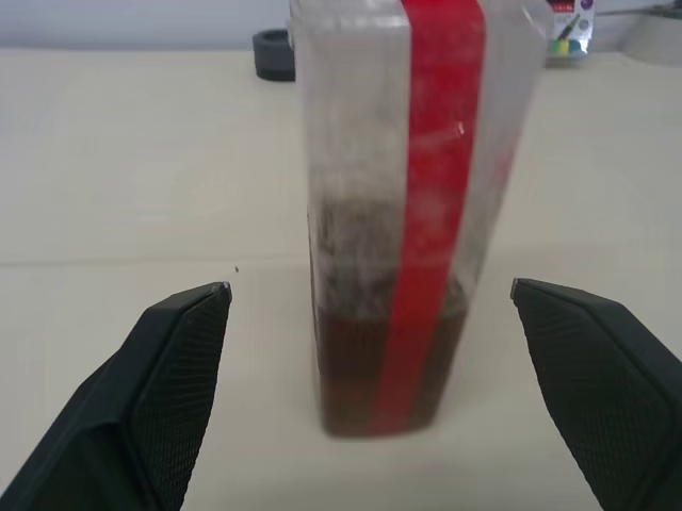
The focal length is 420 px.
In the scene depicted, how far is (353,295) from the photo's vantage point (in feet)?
0.34

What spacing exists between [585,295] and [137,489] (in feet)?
0.28

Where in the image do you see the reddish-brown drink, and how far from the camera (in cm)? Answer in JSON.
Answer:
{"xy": [357, 367], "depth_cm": 12.1}

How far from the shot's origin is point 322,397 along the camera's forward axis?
0.14 metres

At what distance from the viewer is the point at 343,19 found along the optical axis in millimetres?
69

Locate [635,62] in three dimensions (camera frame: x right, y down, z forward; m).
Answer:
(0.347, -0.234, 0.496)

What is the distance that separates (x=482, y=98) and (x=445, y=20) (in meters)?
0.01

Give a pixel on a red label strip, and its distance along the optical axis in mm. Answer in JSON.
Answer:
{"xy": [437, 213], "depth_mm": 90}

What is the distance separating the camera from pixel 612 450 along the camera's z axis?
0.07 metres

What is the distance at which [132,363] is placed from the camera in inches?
2.50

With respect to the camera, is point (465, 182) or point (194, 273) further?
point (194, 273)

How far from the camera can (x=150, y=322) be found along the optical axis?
73mm

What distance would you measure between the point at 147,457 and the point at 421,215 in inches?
2.61

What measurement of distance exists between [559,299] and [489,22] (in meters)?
0.05

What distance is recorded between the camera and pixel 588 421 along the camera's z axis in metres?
0.07

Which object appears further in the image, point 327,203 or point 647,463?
point 327,203

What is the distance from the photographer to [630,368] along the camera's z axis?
0.210 feet

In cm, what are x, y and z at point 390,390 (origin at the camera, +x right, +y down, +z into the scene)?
(1.4, 4.0, 12.9)

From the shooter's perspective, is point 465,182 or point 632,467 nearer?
point 632,467
